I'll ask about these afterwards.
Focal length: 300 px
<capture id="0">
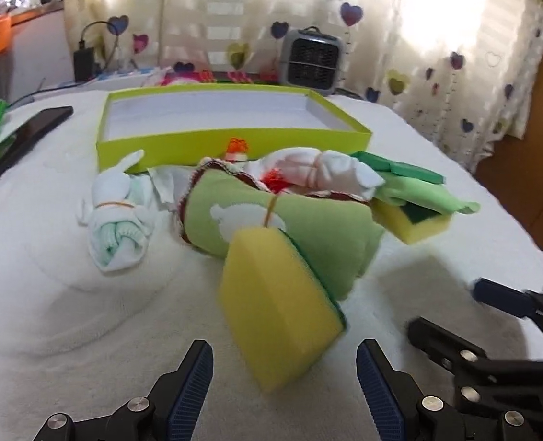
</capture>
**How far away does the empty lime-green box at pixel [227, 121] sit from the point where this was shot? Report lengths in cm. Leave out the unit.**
33.4

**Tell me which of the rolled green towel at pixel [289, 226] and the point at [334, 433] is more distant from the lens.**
rolled green towel at pixel [289, 226]

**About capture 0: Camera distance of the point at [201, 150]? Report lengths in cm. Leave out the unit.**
24.4

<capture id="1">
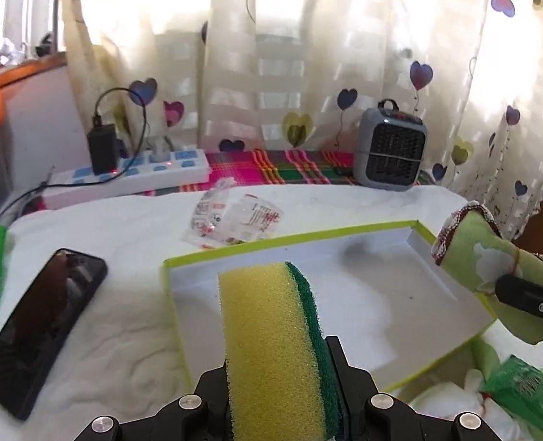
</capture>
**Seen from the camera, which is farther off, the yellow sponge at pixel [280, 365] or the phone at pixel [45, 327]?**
phone

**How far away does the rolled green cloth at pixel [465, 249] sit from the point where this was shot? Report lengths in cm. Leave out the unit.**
16.0

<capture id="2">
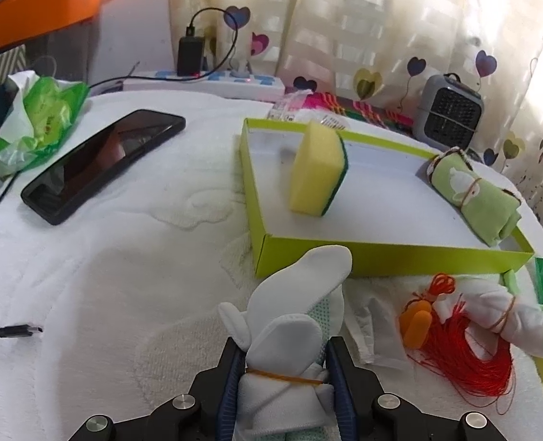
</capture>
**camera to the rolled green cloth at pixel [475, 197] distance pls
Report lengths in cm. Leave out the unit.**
25.0

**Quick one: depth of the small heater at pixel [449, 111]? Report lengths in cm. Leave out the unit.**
41.1

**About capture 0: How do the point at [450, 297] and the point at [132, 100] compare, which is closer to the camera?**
point at [450, 297]

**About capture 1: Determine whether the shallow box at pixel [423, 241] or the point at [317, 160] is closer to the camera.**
shallow box at pixel [423, 241]

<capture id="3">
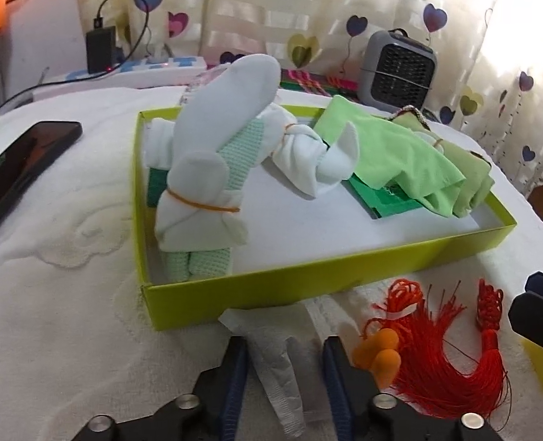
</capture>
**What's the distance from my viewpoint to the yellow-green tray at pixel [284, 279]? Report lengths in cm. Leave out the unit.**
11.6

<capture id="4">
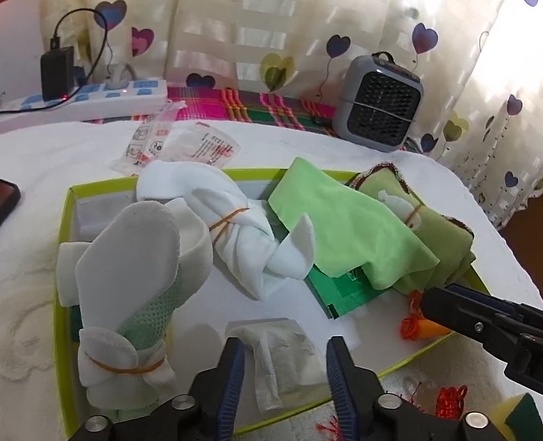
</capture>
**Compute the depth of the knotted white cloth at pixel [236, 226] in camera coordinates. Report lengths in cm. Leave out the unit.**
15.4

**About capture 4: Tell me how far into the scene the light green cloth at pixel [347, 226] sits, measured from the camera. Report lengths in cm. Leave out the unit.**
18.0

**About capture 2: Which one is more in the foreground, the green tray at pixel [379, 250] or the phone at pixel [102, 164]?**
green tray

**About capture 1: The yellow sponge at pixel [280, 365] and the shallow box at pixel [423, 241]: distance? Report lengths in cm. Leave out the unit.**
29.3

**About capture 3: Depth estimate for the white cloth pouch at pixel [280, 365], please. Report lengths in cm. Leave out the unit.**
10.9

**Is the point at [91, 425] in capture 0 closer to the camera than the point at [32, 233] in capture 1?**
yes

